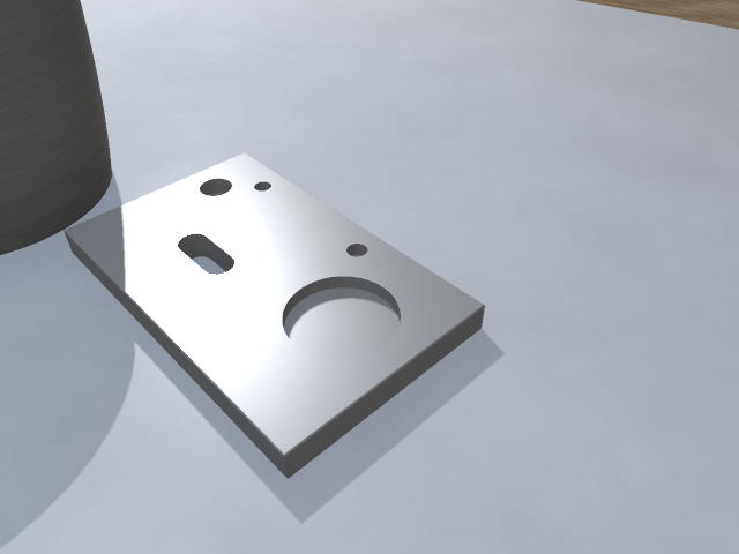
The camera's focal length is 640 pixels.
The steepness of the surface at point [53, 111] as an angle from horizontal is 86°.
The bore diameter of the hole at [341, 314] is 5 centimetres.
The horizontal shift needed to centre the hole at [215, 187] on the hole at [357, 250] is 9 centimetres.
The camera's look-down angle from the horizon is 41°.
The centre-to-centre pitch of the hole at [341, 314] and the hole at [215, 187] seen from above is 11 centimetres.
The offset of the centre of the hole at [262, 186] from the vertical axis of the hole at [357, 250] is 7 centimetres.
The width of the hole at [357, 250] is 1 centimetre.
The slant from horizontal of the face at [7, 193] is 83°.
